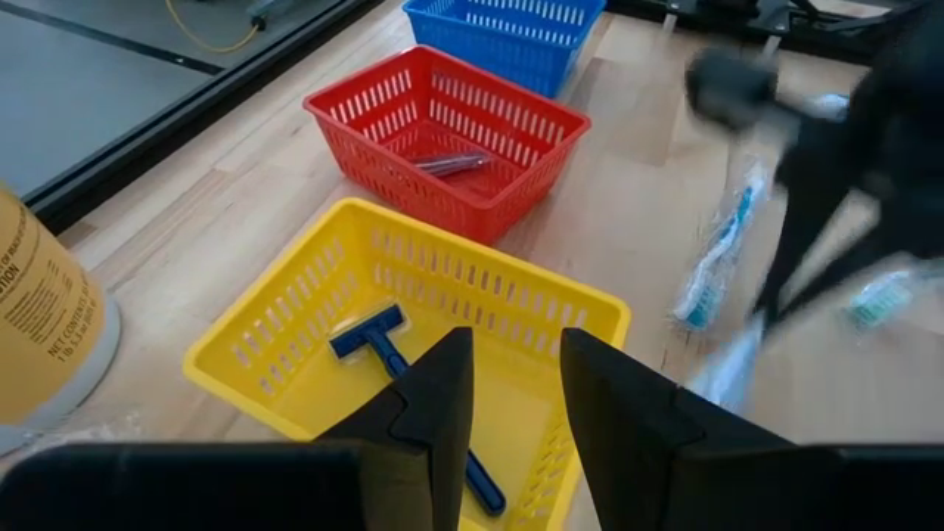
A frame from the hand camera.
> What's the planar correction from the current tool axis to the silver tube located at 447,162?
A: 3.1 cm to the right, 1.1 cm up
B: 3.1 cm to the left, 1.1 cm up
B
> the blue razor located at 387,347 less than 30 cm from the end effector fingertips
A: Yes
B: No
A
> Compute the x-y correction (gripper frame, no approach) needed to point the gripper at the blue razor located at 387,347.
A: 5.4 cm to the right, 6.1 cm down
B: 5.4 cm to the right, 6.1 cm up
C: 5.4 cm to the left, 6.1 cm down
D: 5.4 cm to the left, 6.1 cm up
C
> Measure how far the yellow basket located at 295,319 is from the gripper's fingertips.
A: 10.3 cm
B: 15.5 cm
B
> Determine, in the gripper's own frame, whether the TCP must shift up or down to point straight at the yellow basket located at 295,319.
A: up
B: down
B
